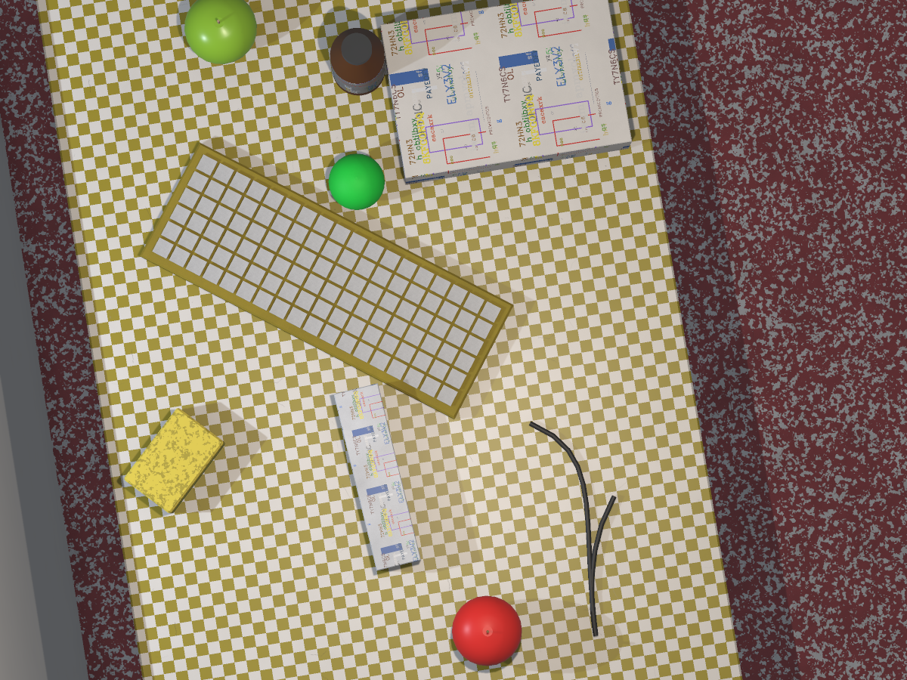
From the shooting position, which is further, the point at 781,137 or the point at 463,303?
the point at 781,137

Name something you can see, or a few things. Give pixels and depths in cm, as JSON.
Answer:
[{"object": "bottle", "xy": [357, 61], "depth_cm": 338.1}, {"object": "box", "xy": [377, 477], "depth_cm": 346.1}]

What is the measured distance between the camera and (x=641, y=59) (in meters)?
4.43

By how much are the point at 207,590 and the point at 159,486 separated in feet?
0.39

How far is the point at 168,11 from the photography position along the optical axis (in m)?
3.53

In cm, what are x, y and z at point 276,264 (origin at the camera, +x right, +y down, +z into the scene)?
(-17.9, -7.7, 349.3)

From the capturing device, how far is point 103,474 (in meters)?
4.39

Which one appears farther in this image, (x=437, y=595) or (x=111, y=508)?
(x=111, y=508)

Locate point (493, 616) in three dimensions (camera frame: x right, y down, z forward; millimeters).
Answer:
(40, 274, 3427)

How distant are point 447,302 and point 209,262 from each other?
0.24 m

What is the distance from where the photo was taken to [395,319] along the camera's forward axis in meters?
3.49

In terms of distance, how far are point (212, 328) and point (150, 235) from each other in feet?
0.37

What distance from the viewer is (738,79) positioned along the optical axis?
14.534ft

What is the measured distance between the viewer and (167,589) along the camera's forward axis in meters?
3.49

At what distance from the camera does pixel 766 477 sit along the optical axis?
439.6 cm

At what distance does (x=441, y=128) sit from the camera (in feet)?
11.35

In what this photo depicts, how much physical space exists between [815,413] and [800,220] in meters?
0.25
